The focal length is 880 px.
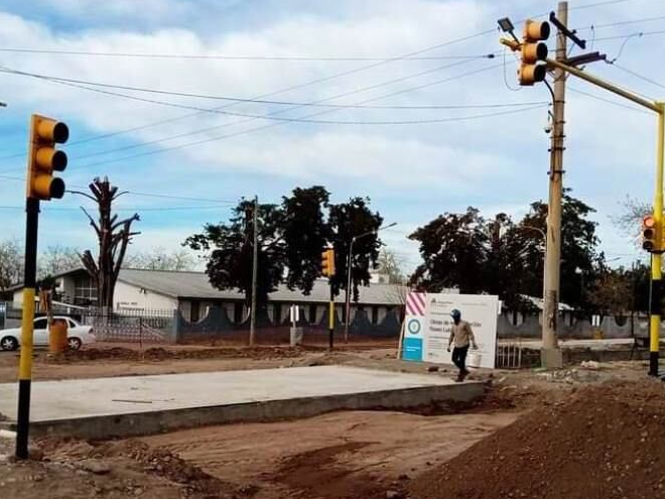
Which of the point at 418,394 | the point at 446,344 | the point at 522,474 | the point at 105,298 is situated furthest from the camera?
the point at 105,298

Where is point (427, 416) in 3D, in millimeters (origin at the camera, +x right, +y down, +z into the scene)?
(1782, 3138, 16514)

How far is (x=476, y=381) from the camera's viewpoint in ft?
68.7

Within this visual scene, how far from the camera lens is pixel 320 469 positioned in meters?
10.5

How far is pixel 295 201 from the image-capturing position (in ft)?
182

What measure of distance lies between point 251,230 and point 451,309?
30.8 meters

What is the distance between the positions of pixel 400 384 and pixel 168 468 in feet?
33.2

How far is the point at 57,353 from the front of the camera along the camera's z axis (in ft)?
96.9

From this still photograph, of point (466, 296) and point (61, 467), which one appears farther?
point (466, 296)

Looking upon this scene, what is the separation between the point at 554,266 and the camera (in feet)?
79.7

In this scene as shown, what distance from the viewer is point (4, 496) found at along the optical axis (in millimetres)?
7824

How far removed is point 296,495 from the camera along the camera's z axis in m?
9.18

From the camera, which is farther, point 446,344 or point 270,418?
point 446,344

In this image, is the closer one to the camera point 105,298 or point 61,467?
point 61,467

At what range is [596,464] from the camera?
27.2 feet

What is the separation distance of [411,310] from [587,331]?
56.6 meters

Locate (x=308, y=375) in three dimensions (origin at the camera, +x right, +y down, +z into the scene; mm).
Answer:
(-579, 3073, 21417)

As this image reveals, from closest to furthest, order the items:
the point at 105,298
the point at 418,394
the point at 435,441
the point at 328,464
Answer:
the point at 328,464, the point at 435,441, the point at 418,394, the point at 105,298

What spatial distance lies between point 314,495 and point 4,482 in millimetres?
3119

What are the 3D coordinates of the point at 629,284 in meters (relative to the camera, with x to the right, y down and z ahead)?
(22.79, 2.77, 69.01)

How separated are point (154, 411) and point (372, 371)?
10.9 meters

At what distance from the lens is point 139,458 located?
1033 centimetres

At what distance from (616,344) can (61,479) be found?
4383cm
